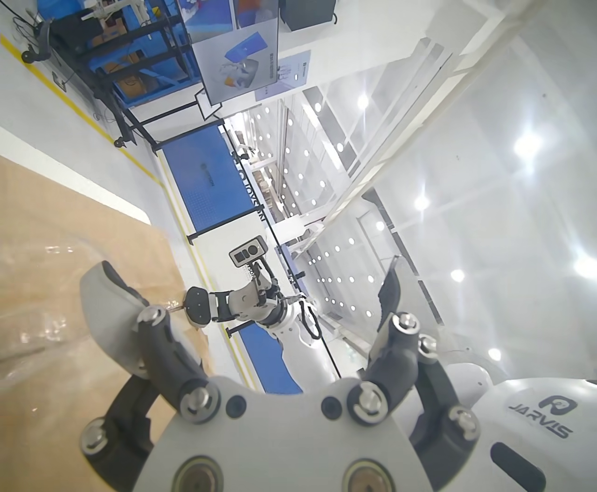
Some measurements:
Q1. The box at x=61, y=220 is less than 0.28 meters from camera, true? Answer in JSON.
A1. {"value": true}

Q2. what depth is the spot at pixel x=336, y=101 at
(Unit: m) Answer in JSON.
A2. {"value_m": 4.50}

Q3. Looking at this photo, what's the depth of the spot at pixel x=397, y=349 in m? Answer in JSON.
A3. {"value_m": 0.07}

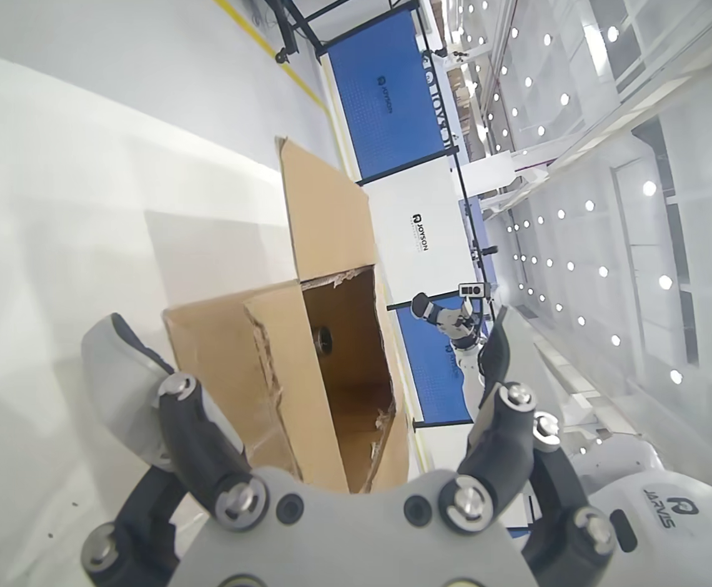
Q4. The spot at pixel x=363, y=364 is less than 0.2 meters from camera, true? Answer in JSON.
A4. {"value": false}

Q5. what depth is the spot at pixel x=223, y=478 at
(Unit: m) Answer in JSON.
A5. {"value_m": 0.06}

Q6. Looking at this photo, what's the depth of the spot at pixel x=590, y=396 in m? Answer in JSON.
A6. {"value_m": 5.52}

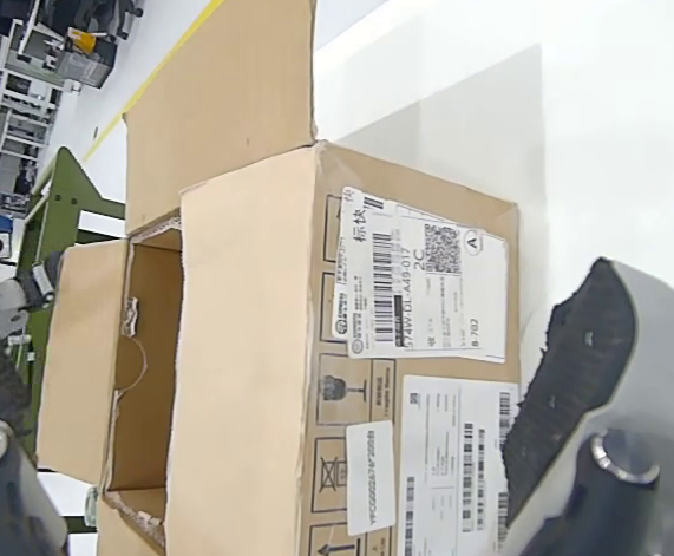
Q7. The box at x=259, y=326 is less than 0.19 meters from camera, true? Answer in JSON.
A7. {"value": false}

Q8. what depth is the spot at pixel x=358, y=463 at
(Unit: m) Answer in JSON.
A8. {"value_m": 0.27}

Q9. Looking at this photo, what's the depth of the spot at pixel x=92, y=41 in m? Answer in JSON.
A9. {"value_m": 3.64}

